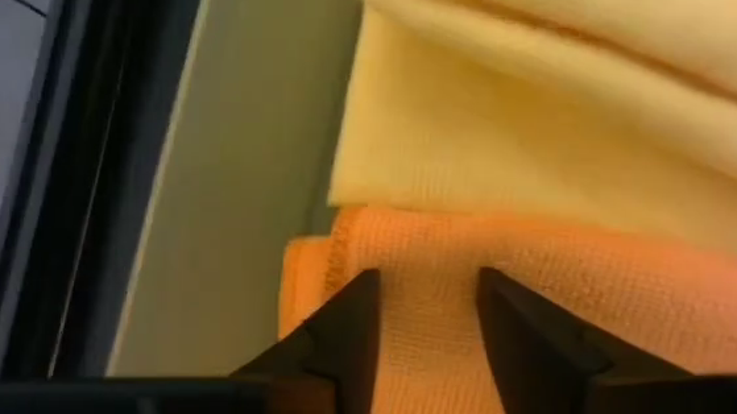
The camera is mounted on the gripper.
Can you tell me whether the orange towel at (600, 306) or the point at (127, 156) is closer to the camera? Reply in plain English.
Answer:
the orange towel at (600, 306)
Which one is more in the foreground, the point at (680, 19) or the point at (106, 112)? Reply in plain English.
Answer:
The point at (680, 19) is closest.
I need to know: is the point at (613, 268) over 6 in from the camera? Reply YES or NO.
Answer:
NO.
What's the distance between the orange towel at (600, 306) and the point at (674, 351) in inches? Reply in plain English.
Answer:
Somewhere around 0.8 in.
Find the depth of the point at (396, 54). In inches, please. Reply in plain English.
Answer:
Approximately 4.6 in.
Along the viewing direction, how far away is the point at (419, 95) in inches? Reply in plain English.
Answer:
It's 4.5 in away.
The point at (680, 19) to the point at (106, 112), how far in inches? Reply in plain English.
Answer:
~7.4 in
